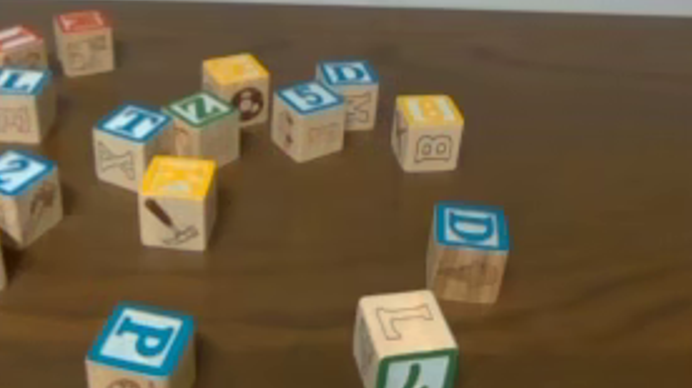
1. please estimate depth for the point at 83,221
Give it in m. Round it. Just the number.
0.38
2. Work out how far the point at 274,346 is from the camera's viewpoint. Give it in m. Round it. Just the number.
0.33
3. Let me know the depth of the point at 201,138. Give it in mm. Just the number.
404
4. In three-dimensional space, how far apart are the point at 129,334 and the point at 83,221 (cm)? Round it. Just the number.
11
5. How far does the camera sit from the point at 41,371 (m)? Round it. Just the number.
0.31
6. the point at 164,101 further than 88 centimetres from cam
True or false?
false
